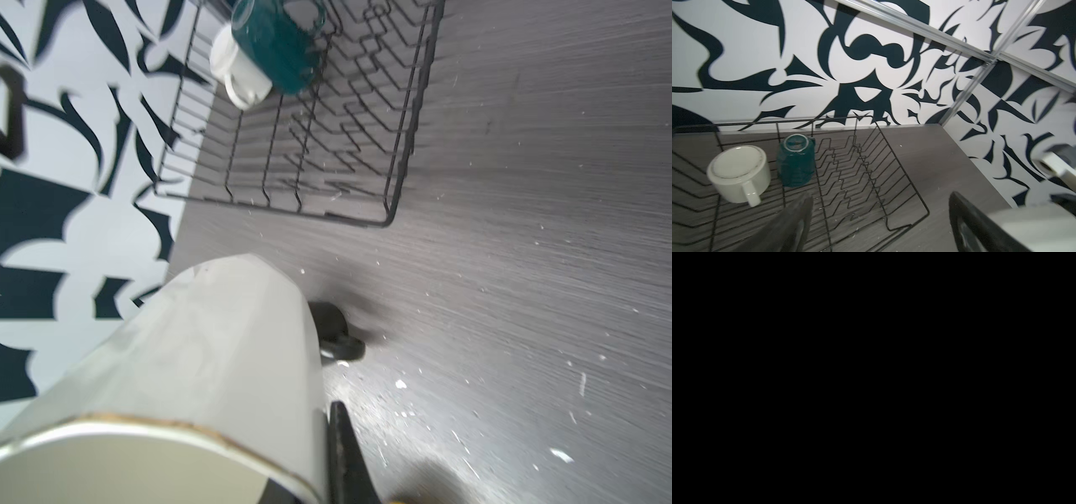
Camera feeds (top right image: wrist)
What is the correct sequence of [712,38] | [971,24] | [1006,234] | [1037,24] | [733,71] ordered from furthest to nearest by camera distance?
[1037,24] > [971,24] > [733,71] > [712,38] > [1006,234]

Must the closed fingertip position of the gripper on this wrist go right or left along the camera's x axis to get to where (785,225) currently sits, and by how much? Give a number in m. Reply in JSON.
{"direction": "left", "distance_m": 0.046}

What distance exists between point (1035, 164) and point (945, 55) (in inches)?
23.10

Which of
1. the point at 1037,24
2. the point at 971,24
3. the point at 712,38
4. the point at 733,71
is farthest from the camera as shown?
the point at 1037,24

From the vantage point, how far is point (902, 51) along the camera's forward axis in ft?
1.682

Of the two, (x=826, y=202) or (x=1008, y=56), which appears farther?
(x=1008, y=56)

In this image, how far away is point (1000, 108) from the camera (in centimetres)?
70.8

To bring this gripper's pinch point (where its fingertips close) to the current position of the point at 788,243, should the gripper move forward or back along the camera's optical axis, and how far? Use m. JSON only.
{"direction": "back", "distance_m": 0.018}

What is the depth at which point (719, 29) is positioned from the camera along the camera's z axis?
0.975ft

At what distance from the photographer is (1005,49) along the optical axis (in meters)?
0.683

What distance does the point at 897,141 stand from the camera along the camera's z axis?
659 millimetres

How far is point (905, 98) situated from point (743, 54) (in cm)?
57.2

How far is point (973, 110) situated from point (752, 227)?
1.006m

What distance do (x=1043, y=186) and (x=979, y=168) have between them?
0.241 m

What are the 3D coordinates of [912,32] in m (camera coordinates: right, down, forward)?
(0.119, -0.283, 0.478)

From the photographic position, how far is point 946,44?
1.723 ft

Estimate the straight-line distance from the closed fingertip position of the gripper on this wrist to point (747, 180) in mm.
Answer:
298

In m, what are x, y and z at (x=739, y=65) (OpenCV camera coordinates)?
(-0.344, -0.130, 0.349)

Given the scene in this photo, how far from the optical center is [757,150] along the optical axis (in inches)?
11.86

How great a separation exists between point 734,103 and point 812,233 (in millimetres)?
391

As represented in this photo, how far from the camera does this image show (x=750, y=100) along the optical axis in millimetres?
411

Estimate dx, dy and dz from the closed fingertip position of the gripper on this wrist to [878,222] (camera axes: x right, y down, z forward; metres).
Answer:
(0.001, 0.208, 0.288)

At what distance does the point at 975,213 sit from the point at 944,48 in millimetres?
641

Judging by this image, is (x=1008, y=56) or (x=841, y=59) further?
(x=1008, y=56)

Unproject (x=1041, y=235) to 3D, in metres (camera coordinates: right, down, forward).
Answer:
(0.206, 0.136, 0.177)

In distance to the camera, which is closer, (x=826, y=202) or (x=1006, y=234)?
(x=1006, y=234)

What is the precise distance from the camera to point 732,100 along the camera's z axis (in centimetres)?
39.0
